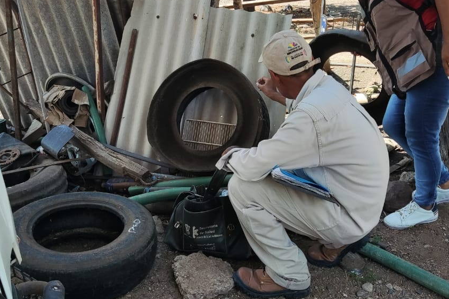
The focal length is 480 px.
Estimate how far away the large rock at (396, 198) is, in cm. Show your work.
Edges: (395, 180), (395, 211)
Actual span ~ 24.9 cm
Span in pixels = 211 - 180 = 31 px
Depth = focal length * actual span / span in pixels = 480 * 24.9 / 31 = 385.5 cm
